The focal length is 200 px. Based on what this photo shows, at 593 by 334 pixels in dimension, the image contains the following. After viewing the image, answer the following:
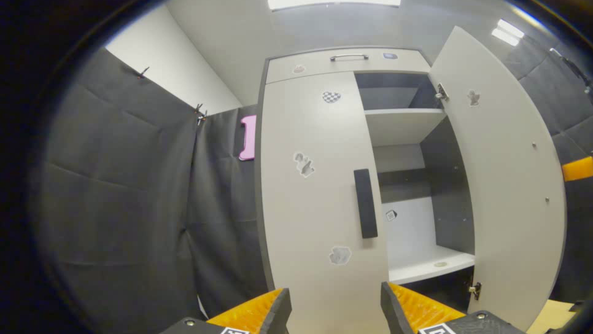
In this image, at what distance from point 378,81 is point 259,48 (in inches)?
75.53

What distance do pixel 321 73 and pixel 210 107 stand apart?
73.02 inches

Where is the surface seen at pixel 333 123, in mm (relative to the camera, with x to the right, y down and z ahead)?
(82, -119, 447)

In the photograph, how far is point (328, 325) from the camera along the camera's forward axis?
30.5cm

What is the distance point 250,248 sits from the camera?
926 millimetres

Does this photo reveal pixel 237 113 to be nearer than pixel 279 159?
No

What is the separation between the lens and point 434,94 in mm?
455

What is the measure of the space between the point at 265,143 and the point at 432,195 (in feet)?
1.981

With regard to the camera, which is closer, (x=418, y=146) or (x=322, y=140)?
(x=322, y=140)

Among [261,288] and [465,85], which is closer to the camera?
[465,85]

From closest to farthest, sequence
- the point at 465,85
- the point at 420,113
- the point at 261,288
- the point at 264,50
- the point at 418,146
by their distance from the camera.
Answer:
the point at 465,85 → the point at 420,113 → the point at 418,146 → the point at 261,288 → the point at 264,50

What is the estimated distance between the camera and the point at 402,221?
0.593m

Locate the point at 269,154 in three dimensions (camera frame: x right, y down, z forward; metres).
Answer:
(-0.065, -0.034, 0.463)

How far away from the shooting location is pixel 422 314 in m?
0.062

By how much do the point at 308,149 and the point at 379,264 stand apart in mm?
323

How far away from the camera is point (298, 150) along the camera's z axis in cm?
44.6

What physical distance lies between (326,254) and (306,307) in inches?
6.42

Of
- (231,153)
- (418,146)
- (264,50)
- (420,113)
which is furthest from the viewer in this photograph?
(264,50)

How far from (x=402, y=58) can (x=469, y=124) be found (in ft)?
1.095

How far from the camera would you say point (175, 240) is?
0.800 metres

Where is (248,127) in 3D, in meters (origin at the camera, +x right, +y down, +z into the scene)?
(-0.304, -0.281, 1.180)

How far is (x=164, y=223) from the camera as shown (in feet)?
2.565

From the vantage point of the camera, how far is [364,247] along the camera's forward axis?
0.342 metres
